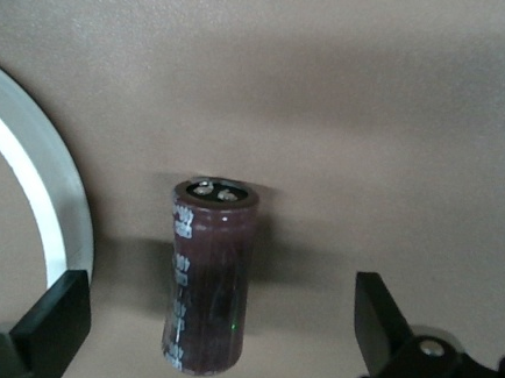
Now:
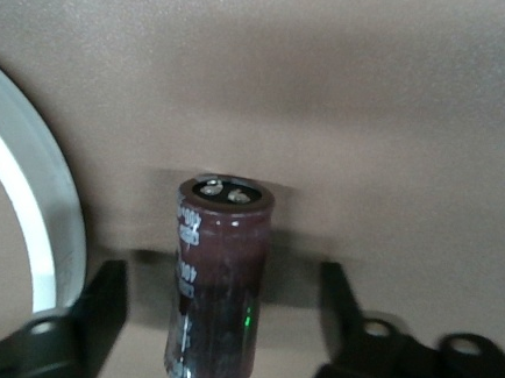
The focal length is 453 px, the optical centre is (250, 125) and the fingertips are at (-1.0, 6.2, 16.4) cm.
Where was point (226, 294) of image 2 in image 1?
[217, 282]
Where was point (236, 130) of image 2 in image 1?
[226, 137]
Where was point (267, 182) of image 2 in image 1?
[253, 183]
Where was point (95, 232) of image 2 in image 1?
[102, 228]
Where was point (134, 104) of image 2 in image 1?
[134, 114]
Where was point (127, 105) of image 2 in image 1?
[128, 115]
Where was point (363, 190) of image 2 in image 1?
[340, 189]
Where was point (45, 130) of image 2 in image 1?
[57, 138]
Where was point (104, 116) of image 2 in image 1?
[107, 125]
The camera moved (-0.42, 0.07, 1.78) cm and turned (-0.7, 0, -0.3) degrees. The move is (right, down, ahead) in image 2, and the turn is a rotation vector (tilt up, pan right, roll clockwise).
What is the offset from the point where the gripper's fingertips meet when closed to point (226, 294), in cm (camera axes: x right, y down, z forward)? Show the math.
Same point in image 1: (217, 282)
Lens distortion: small
Without the rotation = (217, 282) rotated by (0.7, 0, 0.3) degrees = (216, 276)
Parallax in y = 276 − 294 = -18 px
Pixels from centre = 276 − 125 = 151 px
Depth = (focal length × move down − pixels from centre × move ahead) / parallax = (453 × 0.07 − 151 × 1.78) / (-18) = (31.71 − 268.78) / (-18) = -237.07 / (-18) = 13.2 cm
Right of the camera = (x − centre x) × depth / focal length = (226 − 250) × 13.2 / 453 = -0.7 cm
Down from the camera = (y − centre y) × depth / focal length = (294 − 125) × 13.2 / 453 = 4.9 cm
From the fingertips = (right, down, depth) − fingertips = (-0.7, 4.9, 13.2) − (-1.0, 6.2, 16.4) = (0.3, -1.3, -3.2) cm
Would closing now pinch that exact spot? maybe
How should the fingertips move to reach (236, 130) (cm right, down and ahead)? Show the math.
Same point in image 1: (226, 137)
Lens distortion: small
Without the rotation = (226, 137) rotated by (0.7, 0, 0.3) degrees = (226, 131)
Parallax in x = 226 − 236 = -10 px
Pixels from centre = 226 − 250 = -24 px
Depth = (focal length × move right − pixels from centre × move ahead) / parallax = (453 × (-0.42) − (-24) × 1.78) / (-10) = (-190.26 − (-42.72)) / (-10) = -147.54 / (-10) = 14.8 cm
Right of the camera = (x − centre x) × depth / focal length = (236 − 250) × 14.8 / 453 = -0.5 cm
Down from the camera = (y − centre y) × depth / focal length = (130 − 125) × 14.8 / 453 = 0.2 cm
From the fingertips = (right, down, depth) − fingertips = (-0.5, 0.2, 14.8) − (-1.0, 6.2, 16.4) = (0.5, -6.0, -1.6) cm
Would closing now pinch that exact spot? no
